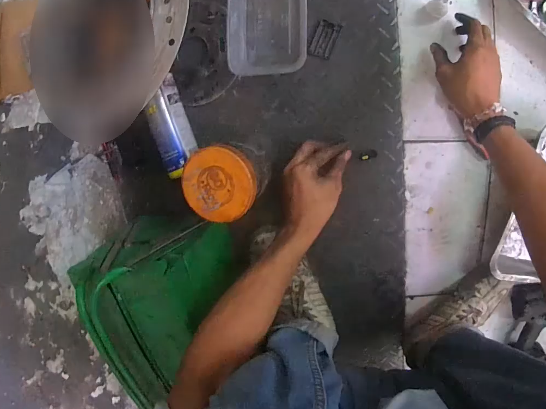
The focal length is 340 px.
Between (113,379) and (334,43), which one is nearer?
(334,43)

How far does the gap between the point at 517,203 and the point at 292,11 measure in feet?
1.390

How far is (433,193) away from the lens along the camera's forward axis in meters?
0.511

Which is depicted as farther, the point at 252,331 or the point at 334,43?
the point at 334,43

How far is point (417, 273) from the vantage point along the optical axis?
0.560m

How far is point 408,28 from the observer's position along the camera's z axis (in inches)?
16.88

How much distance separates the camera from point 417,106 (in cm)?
46.7

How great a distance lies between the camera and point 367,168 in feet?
1.716

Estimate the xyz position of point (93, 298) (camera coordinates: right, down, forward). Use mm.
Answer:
(-244, 122, 384)

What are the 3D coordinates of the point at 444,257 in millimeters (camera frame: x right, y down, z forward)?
(302, 99, 539)

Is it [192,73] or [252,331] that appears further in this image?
[192,73]

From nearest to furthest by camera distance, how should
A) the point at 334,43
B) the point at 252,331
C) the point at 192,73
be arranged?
the point at 252,331, the point at 334,43, the point at 192,73

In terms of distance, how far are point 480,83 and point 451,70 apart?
43 millimetres

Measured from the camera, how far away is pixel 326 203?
47.8cm

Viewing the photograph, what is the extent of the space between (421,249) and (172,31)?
1.674 ft

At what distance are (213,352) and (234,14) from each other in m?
0.483

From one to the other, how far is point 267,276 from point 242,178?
0.132m

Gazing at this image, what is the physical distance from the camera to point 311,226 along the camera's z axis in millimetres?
480

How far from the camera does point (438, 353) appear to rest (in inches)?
17.83

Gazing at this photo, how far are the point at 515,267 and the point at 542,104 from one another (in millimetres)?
292

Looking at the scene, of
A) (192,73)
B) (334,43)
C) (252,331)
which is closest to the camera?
(252,331)

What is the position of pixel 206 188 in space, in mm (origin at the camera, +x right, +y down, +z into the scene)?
(-84, -19, 415)

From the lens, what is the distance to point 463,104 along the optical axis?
1.164 ft
